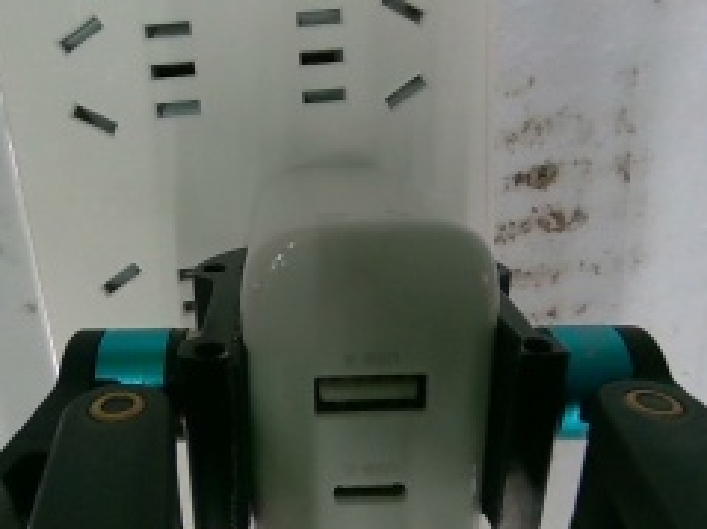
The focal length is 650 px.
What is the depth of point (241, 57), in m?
0.11
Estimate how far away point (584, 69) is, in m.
0.14
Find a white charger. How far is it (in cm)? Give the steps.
Pixel: (368, 285)
Edges: (252, 381), (486, 381)
Size in pixels = 486 - 252 = 234 px
True size ≈ 3.0 cm
Depth = focal length * true size / size in pixels = 650 * 3.0 / 234 = 8.3 cm
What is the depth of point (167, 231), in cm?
11.6
